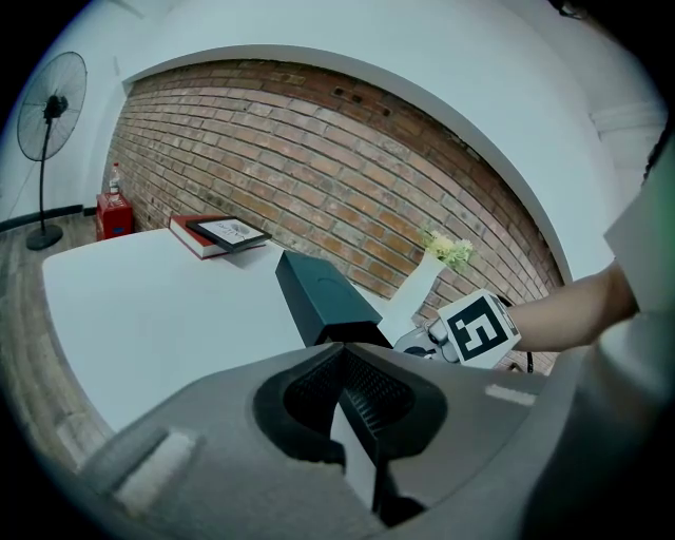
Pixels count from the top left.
the point at column 464, row 257-to-point at column 208, row 165 depth gap: 16.7 cm
measured depth of the point at column 394, row 280: 60.2 cm
the point at column 468, row 278 z-depth: 58.5 cm
Distance (the point at column 468, row 278, the point at column 377, row 158): 61.7 cm
the point at column 464, row 257 ↔ the point at column 429, row 252 distance: 11.4 cm
depth at the point at column 377, row 158: 48.2 cm
